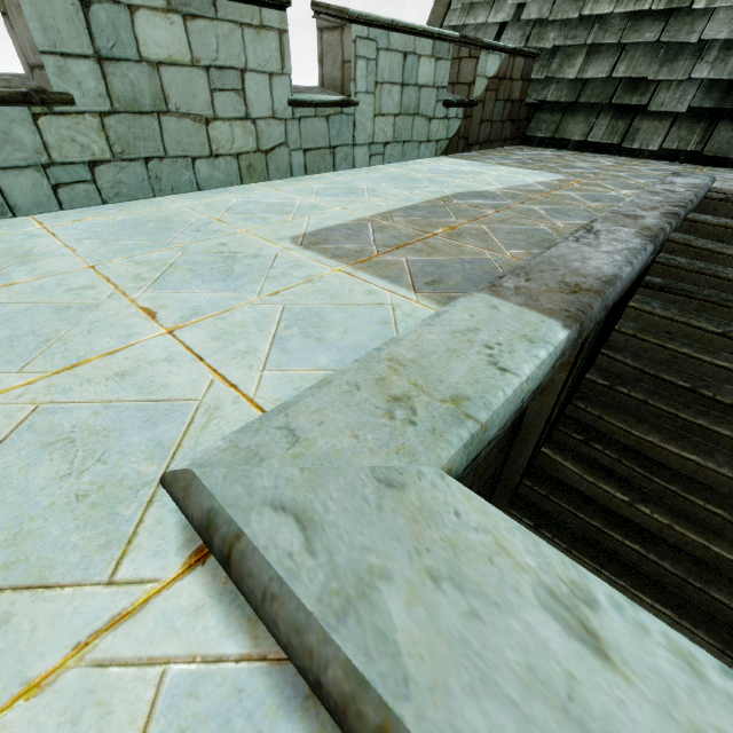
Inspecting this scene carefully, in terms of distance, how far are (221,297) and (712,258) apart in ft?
20.1

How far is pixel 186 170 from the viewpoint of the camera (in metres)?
3.73

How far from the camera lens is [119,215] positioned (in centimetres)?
310

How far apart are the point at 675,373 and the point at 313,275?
466 centimetres

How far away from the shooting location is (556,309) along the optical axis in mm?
1779

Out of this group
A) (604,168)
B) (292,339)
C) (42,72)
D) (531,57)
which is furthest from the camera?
(531,57)

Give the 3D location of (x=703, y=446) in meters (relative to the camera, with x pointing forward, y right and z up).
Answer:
(4.07, 3.75, -0.88)

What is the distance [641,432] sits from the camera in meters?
4.23

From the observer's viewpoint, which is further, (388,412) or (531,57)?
(531,57)

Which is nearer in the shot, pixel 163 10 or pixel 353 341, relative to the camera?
pixel 353 341

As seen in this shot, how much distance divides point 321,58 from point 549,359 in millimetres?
5363

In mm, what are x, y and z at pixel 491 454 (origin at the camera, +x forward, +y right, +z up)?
(3596, 1230, -860)

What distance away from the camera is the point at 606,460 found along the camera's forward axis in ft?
14.3

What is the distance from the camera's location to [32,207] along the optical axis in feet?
9.90

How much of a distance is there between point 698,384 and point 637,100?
6545 mm

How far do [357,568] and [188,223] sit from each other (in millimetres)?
3062

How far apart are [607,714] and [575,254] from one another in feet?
7.99

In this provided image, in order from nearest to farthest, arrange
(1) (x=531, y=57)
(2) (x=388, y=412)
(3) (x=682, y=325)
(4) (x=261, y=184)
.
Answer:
1. (2) (x=388, y=412)
2. (4) (x=261, y=184)
3. (3) (x=682, y=325)
4. (1) (x=531, y=57)

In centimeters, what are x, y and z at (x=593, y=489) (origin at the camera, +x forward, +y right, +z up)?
(426, 264, -143)

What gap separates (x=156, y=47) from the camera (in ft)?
10.3

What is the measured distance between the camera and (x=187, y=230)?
284 centimetres

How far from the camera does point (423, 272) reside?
91.6 inches

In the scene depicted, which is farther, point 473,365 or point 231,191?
point 231,191
